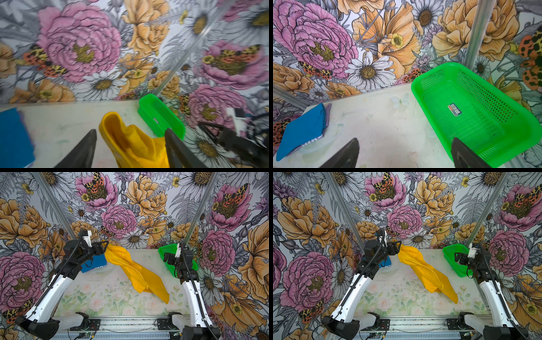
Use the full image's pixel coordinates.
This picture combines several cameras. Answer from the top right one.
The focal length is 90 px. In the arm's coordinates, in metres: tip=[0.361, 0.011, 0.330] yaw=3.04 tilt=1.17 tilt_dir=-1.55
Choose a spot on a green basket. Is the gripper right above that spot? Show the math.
Green basket: pixel (483, 90)
Where the gripper would land: (427, 162)
Error right in the image: about 0.254 m
Error up in the image: about 0.205 m
Image right, in the arm's axes = (cos(yaw), sin(yaw)) = (cos(3.04), sin(3.04)) = (-0.995, 0.101)
Image up, in the arm's axes = (-sin(yaw), cos(yaw)) = (-0.101, -0.995)
Move = error right * image right + error up * image up = 0.254 * (-0.995, 0.101) + 0.205 * (-0.101, -0.995) = (-0.273, -0.178) m
New position = tip + move = (0.361, 0.011) + (-0.273, -0.178) = (0.088, -0.167) m
Length of the move = sqrt((-0.273)^2 + (-0.178)^2) = 0.326 m
Lined up (within 0.02 m)? 0.326 >= 0.02, so no
